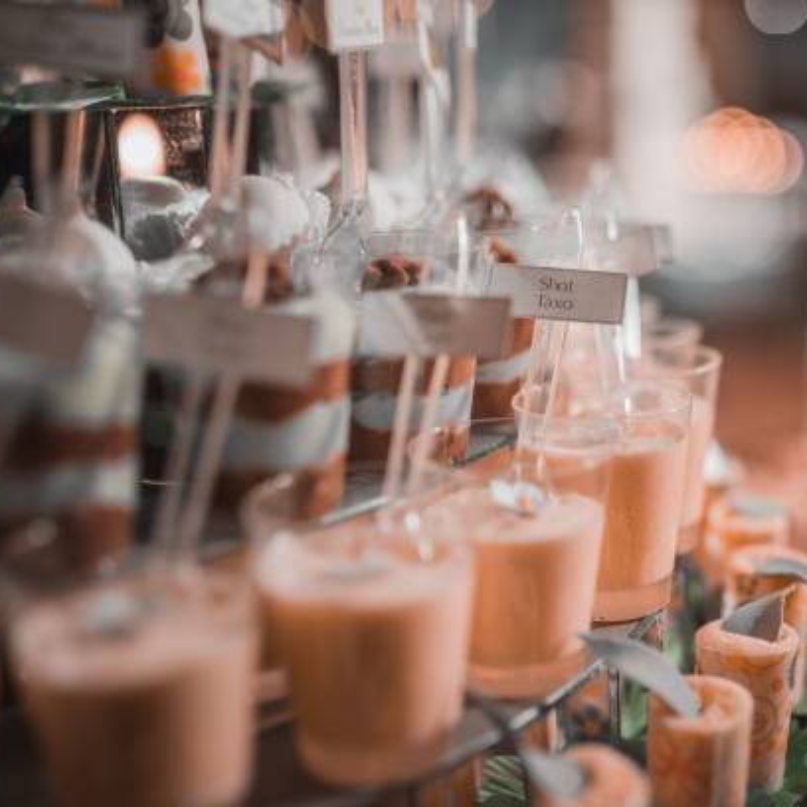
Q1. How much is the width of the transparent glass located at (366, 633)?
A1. Best guess: 47 millimeters.

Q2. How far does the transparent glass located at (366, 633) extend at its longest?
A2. I'd put the transparent glass located at (366, 633) at 76 millimeters.

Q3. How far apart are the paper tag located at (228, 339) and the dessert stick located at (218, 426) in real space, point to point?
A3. Around 22 millimeters, point to point.

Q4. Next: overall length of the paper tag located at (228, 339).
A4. My estimate is 40 millimeters.

